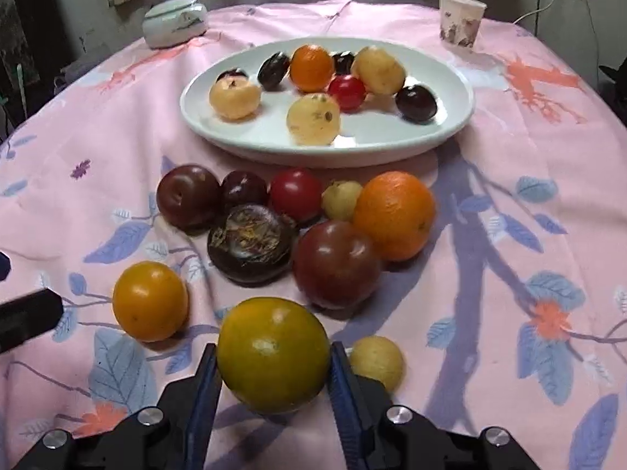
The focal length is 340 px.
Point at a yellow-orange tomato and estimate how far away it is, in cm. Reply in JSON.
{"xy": [273, 355], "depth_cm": 10.0}
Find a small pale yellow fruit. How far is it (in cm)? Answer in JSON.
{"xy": [376, 362], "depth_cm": 12.1}
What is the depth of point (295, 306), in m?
0.113
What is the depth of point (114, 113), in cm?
35.2
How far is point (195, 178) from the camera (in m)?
0.188
